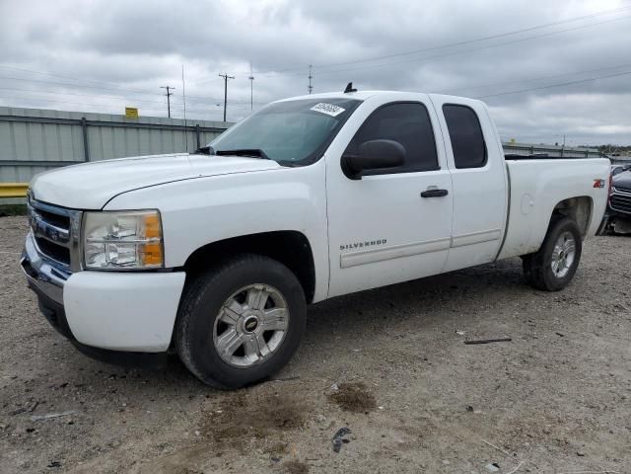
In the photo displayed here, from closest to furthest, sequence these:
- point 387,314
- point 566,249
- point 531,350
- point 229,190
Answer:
point 229,190 → point 531,350 → point 387,314 → point 566,249

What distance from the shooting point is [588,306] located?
533 cm

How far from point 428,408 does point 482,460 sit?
55 centimetres

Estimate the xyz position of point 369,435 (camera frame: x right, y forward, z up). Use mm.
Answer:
(283, 2875, -1048)

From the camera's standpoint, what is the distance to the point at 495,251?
4.89 m

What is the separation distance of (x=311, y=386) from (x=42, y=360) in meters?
1.89

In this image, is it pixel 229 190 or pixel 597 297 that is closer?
pixel 229 190

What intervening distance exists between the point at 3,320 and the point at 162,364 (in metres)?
2.30

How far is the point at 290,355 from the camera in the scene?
3.52m

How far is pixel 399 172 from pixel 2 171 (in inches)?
485

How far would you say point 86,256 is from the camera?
285 cm

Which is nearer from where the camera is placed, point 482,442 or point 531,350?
point 482,442

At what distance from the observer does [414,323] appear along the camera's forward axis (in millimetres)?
4707

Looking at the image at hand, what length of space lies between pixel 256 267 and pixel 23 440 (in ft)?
4.95

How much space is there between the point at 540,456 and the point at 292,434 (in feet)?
4.13

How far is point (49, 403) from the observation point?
3189mm

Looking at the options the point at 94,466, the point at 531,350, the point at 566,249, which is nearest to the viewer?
the point at 94,466

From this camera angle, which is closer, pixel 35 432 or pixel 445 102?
pixel 35 432

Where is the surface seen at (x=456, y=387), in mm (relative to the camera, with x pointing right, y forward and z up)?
(904, 3482, -961)

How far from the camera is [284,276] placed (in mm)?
3359

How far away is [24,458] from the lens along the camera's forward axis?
105 inches

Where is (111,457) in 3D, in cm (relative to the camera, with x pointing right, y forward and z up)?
(-100, 268, -108)

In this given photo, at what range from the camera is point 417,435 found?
2889 mm
